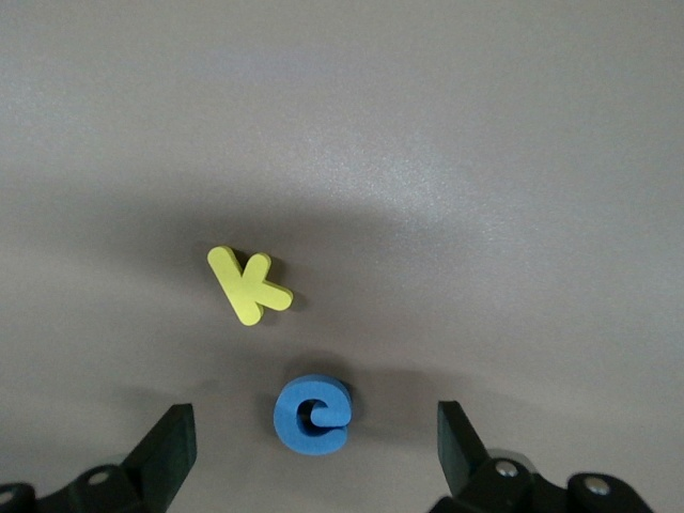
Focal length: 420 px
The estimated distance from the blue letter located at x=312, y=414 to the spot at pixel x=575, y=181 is 13.9 cm.
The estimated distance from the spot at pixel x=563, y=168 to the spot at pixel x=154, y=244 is 16.4 cm.
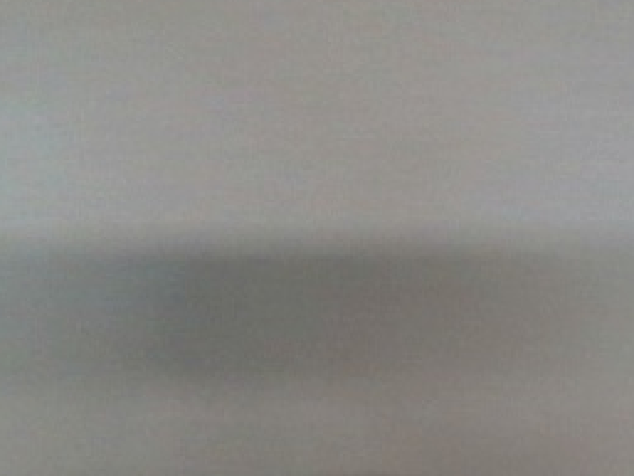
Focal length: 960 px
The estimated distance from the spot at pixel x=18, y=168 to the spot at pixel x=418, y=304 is 9.3 cm.
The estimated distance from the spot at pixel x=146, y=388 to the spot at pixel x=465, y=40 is 10.2 cm.
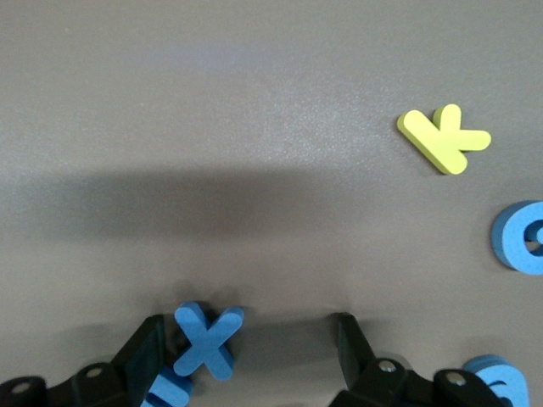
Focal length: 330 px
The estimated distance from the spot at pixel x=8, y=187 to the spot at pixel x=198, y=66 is 9.3 cm.
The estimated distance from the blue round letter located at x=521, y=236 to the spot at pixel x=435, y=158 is 5.0 cm.
